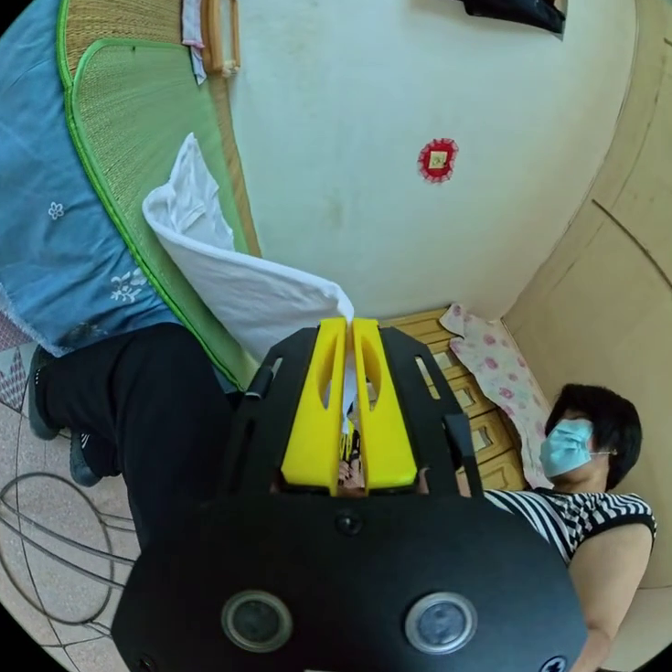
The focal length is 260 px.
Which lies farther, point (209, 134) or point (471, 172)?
point (471, 172)

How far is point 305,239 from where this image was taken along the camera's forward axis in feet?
4.646

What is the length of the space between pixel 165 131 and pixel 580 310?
2777 millimetres

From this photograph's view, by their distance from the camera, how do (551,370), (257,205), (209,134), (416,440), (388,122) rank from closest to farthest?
1. (416,440)
2. (209,134)
3. (388,122)
4. (257,205)
5. (551,370)

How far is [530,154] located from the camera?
1.065 metres

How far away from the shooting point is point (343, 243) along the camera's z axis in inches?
59.05

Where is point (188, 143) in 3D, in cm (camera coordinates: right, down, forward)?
(-33.5, -42.2, 41.9)

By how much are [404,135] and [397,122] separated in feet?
0.274

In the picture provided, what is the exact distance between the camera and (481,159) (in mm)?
1117

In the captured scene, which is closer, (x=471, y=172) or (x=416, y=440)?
(x=416, y=440)

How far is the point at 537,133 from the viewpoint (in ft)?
3.087

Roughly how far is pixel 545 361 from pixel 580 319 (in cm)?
59.2

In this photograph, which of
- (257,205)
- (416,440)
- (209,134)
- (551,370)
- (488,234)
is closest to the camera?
(416,440)

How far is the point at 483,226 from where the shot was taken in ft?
5.013

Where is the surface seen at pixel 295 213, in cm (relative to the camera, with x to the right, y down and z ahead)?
(-22.0, -64.9, 127.0)

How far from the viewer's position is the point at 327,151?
102.1cm

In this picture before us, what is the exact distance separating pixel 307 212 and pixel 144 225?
111.5 centimetres

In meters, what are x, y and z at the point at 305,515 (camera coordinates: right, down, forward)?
(-0.007, 0.040, 0.050)

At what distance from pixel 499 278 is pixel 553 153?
1.213 meters

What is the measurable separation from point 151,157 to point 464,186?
5.148 feet

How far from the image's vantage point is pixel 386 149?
105.2 centimetres

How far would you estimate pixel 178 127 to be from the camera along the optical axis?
1.218 feet

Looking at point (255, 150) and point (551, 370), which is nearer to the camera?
point (255, 150)
